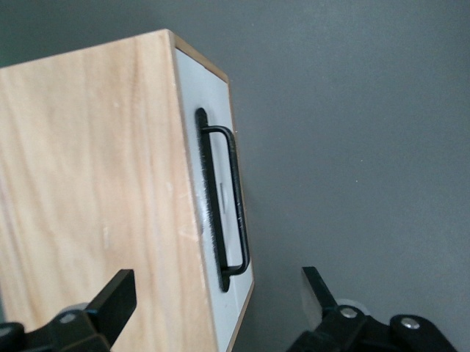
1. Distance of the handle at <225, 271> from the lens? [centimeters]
31.1
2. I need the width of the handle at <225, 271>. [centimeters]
3.9
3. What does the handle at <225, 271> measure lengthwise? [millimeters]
162
